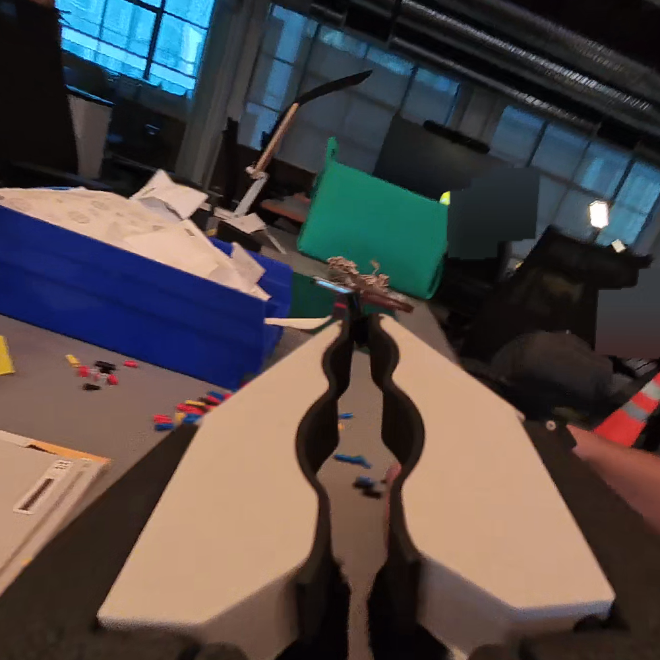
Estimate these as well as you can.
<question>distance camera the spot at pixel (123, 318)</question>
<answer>about 51.8 centimeters</answer>
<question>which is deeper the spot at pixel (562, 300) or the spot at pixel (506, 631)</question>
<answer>the spot at pixel (562, 300)</answer>
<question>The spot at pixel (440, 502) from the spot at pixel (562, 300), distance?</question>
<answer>about 136.6 centimeters</answer>
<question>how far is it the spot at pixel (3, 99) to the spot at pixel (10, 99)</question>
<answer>about 2.8 centimeters</answer>
